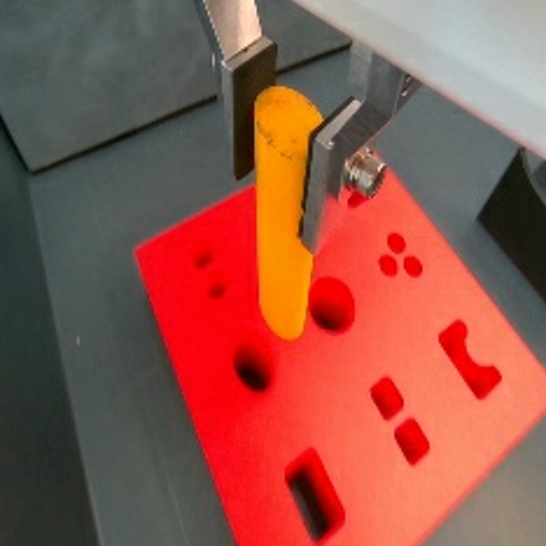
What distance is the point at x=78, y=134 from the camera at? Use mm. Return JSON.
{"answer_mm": 383}
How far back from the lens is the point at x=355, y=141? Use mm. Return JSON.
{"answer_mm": 110}
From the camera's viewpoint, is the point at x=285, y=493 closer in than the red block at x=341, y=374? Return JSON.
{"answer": true}
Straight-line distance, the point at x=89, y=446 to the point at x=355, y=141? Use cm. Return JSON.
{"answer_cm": 26.1}
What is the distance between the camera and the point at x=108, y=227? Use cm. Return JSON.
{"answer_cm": 35.4}
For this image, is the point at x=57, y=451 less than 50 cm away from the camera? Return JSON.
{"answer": true}
